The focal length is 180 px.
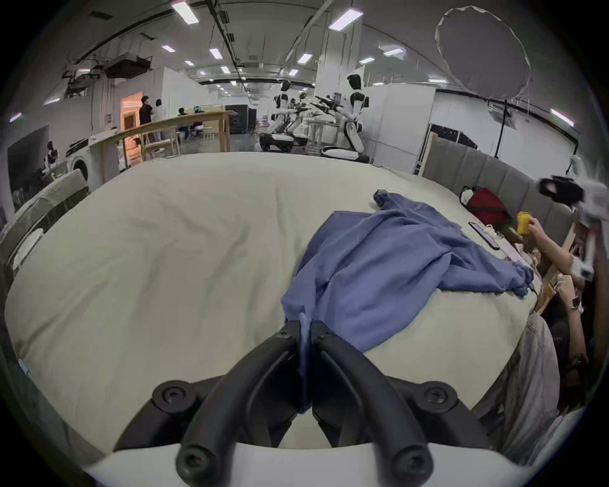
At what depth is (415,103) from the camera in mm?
1898

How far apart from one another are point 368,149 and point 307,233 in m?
3.65

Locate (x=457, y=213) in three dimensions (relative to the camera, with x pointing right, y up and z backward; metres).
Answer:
(0.644, 0.127, -0.575)

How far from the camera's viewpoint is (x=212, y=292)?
176 millimetres

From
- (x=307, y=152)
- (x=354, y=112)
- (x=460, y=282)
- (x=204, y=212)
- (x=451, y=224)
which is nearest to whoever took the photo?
(x=460, y=282)

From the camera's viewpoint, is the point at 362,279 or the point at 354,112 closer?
the point at 362,279

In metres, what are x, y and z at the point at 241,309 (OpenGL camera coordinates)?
(-0.064, -0.066, -0.167)

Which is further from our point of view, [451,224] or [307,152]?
[307,152]

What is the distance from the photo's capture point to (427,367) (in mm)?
129

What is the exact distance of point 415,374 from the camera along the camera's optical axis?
0.409 feet

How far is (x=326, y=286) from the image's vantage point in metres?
0.19

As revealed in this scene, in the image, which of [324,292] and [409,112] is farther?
[409,112]

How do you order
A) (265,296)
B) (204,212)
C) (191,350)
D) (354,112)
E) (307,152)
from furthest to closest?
(307,152)
(354,112)
(204,212)
(265,296)
(191,350)

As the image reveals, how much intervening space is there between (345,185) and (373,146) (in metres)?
3.22

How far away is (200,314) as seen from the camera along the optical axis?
152mm

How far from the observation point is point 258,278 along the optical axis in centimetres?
20.2

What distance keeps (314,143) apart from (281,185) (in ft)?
14.66

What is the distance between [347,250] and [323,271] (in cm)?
5.3

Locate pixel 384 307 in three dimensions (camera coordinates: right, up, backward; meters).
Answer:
(0.088, -0.070, -0.177)

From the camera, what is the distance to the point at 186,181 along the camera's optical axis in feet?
1.49

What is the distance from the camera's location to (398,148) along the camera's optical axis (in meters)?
2.50

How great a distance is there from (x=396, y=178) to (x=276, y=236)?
840 millimetres

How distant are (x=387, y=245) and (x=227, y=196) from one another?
34.5 centimetres
